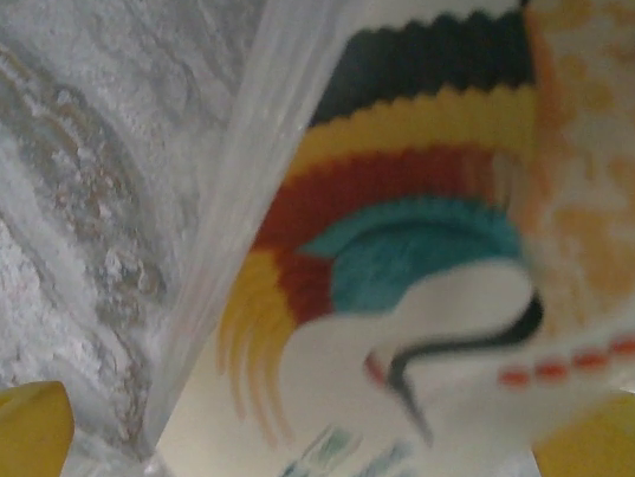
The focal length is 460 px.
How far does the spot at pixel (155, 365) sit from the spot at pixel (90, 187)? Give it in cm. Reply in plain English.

It comes to 8.3 cm.

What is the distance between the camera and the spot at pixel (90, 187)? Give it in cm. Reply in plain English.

Approximately 14.4 cm.

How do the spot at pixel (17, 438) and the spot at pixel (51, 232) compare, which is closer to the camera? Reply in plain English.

The nearer one is the spot at pixel (17, 438).

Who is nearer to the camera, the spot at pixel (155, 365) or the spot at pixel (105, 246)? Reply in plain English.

That's the spot at pixel (105, 246).

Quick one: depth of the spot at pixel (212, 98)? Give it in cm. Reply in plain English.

Maybe 11.3 cm.

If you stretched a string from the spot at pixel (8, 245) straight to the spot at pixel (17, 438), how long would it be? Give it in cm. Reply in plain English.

About 12.5 cm, straight-line.

